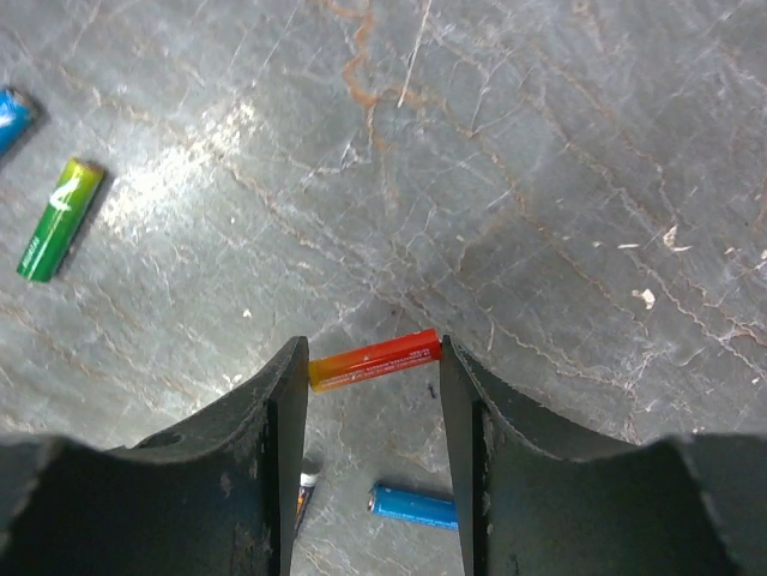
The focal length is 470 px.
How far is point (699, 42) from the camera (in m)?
0.171
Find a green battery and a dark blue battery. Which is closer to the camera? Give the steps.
Green battery: at (78, 183), depth ≈ 15.1 cm
Dark blue battery: at (390, 503), depth ≈ 18.0 cm
Comparison: 15.1 < 18.0
Closer to the camera: green battery
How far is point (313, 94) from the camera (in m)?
0.161
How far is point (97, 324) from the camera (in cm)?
16.7
